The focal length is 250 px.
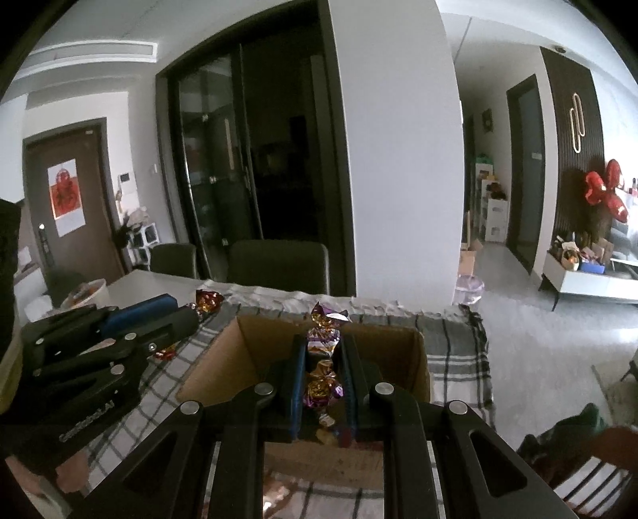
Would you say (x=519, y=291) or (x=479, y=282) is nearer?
(x=479, y=282)

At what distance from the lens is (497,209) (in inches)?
99.52

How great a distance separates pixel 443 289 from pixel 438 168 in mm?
667

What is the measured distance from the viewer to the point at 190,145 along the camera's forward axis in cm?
152.6

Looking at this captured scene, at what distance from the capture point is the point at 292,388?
0.076m

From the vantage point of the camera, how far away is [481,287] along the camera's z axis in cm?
137.9

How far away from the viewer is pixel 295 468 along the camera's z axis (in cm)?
19.5

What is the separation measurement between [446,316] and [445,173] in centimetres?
85.8

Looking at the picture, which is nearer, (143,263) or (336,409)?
(336,409)

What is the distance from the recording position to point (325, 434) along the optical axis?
0.875ft

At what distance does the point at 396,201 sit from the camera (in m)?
1.164

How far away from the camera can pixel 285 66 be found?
3.693 feet

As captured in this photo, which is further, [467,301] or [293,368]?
[467,301]

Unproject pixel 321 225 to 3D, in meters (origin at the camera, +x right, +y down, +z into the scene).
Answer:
(-0.008, -0.322, 1.574)

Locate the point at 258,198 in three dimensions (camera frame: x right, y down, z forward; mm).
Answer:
(-441, -524, 1582)

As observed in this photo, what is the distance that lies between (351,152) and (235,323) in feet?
3.597

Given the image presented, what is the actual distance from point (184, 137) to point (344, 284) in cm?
169.3

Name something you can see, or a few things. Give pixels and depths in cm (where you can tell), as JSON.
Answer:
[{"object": "open cardboard box", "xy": [414, 359], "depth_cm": 24.5}, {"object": "purple-and-gold wrapped candy", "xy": [321, 387], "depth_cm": 10.6}, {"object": "white bowl", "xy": [89, 289]}, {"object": "wooden chair", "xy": [598, 471]}]
